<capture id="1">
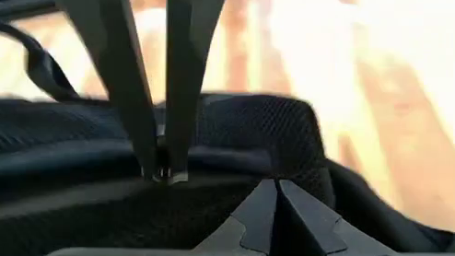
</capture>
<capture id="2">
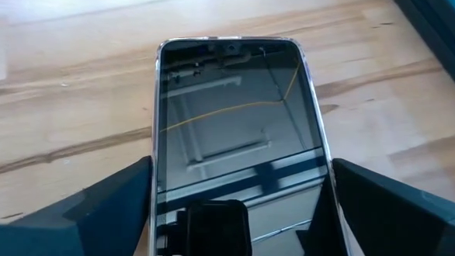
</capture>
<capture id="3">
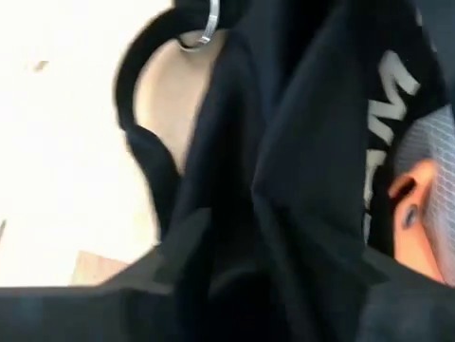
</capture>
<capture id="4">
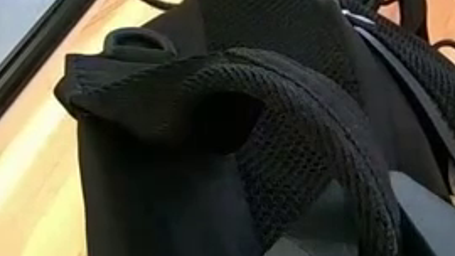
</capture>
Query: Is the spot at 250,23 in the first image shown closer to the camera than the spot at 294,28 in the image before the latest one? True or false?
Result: False
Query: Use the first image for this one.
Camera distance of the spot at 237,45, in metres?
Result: 0.310 metres
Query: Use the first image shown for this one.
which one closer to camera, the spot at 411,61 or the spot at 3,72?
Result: The spot at 411,61
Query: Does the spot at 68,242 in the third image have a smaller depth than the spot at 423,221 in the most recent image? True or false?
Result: False
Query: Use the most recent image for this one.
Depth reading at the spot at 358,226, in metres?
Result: 0.077 metres
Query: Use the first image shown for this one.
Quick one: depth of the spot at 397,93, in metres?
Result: 0.220 metres
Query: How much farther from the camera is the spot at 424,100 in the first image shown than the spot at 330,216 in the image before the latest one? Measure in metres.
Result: 0.098 metres
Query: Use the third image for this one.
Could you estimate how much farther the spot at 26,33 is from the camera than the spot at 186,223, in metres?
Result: 0.097 metres
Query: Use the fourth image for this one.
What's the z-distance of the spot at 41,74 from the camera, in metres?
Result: 0.547 metres
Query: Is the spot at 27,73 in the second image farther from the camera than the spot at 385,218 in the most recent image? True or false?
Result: True
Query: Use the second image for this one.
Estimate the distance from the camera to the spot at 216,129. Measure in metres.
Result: 0.115 metres
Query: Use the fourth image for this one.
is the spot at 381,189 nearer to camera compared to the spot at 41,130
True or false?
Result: True
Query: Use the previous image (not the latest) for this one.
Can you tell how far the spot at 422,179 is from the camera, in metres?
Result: 0.146 metres
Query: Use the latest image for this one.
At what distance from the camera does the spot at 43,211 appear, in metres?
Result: 0.456 metres
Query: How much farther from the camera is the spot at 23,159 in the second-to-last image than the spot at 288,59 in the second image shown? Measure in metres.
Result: 0.050 metres
